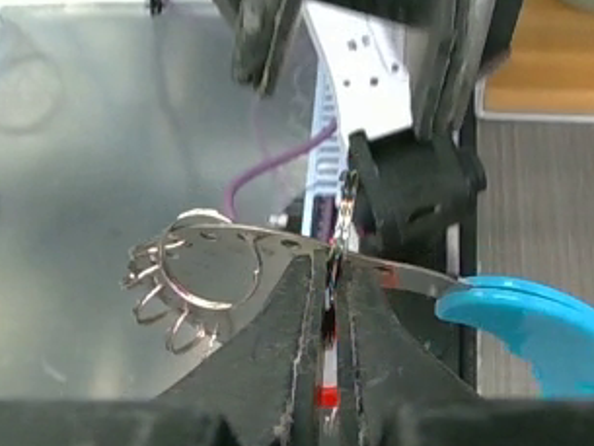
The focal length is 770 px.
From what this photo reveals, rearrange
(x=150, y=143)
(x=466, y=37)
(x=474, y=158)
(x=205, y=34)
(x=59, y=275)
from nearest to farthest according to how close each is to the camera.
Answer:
(x=466, y=37) < (x=474, y=158) < (x=59, y=275) < (x=150, y=143) < (x=205, y=34)

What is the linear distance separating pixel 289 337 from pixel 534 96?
1.946 feet

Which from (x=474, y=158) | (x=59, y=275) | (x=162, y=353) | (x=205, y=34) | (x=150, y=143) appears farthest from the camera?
(x=205, y=34)

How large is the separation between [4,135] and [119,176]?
0.126m

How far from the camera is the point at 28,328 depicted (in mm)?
622

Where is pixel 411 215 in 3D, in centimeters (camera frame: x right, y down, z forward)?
(7.3, -0.5, 48.1)

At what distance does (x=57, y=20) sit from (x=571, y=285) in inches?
21.77

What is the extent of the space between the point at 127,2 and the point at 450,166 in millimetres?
437

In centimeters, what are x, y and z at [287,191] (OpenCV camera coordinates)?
(-0.7, -2.7, 64.7)

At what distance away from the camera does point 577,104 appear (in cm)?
63.6

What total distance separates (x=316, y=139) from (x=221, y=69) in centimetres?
12.6

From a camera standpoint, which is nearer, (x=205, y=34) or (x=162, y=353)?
(x=162, y=353)

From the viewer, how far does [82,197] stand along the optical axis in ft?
2.200

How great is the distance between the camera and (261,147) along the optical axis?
670mm

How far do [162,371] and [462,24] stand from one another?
19.65 inches

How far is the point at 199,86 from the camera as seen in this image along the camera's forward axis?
0.709m

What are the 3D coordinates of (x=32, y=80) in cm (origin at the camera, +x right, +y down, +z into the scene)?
(-25.3, -13.7, 73.9)

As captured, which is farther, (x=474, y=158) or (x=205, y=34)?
(x=205, y=34)

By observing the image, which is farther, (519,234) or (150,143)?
(150,143)

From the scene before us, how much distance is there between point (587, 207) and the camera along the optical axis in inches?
23.71

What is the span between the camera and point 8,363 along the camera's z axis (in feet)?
2.004

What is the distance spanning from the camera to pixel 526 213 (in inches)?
23.91

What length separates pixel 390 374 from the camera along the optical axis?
0.292ft
